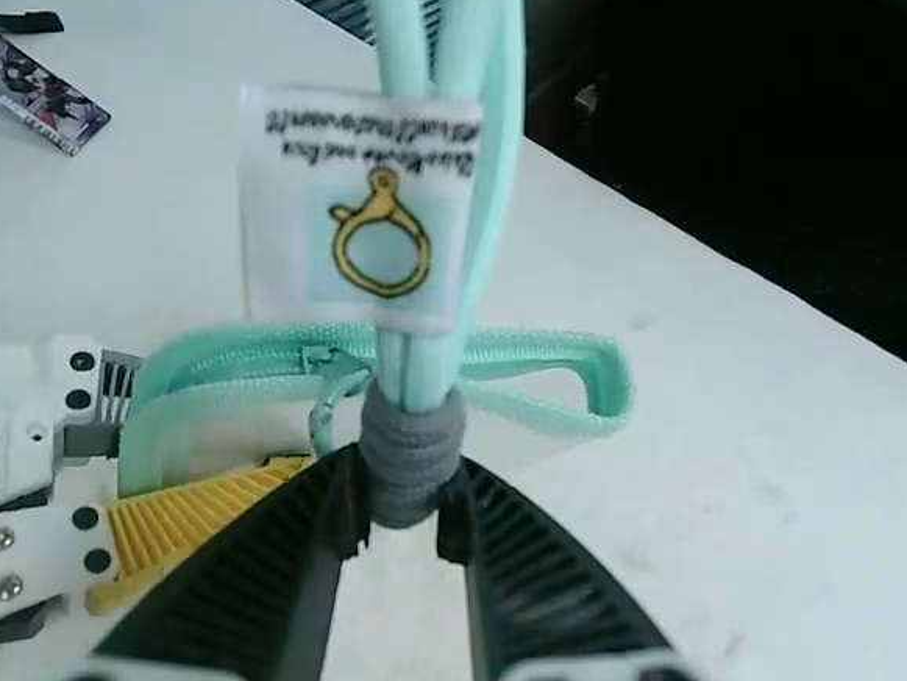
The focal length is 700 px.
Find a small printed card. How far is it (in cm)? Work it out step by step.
Position in the image: (32, 85)
Opposite edges: (7, 110), (40, 65)
Apparent size = √((40 − 7)² + (110 − 65)²) = 56 px
Physical size ≈ 3.8 cm
Depth = focal length × physical size ÷ apparent size = 700 × 3.8 ÷ 56 = 47.5 cm
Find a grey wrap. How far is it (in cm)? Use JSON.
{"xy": [409, 444], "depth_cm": 12.1}
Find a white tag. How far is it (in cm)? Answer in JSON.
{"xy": [359, 210], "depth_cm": 9.3}
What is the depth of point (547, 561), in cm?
10.1
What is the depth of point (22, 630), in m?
0.173
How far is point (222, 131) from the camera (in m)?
0.495
